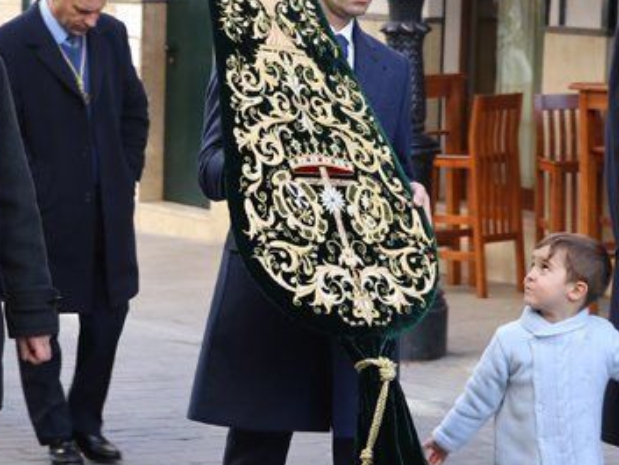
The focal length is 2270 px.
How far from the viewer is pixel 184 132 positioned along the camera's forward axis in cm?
1721

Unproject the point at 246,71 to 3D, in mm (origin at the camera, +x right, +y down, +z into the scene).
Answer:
(-161, -411, 5783)

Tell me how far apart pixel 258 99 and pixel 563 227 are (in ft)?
25.5

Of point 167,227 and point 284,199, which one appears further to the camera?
point 167,227

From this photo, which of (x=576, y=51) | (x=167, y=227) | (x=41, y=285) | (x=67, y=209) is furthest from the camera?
(x=167, y=227)

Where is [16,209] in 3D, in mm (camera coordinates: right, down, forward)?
(-739, -58, 5695)

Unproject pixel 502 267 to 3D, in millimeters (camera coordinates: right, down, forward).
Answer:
(1196, 218, 14233)

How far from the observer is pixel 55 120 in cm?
873

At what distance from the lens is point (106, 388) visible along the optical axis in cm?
876

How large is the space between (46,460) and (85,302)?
0.64 m

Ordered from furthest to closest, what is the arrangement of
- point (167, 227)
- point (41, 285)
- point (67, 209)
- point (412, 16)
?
point (167, 227)
point (412, 16)
point (67, 209)
point (41, 285)

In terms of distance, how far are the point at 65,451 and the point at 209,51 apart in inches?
334

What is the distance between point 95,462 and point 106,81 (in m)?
1.49

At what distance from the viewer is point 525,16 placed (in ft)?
49.5

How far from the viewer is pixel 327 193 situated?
19.2 ft

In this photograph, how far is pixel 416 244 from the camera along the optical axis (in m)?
5.95

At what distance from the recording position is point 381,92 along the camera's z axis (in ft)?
20.3

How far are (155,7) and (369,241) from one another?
1163 cm

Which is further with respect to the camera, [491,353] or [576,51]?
[576,51]

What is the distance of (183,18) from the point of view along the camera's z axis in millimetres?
17247

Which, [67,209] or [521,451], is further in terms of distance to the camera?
[67,209]

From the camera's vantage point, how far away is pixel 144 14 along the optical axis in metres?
17.2

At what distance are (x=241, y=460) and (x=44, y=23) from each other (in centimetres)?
299
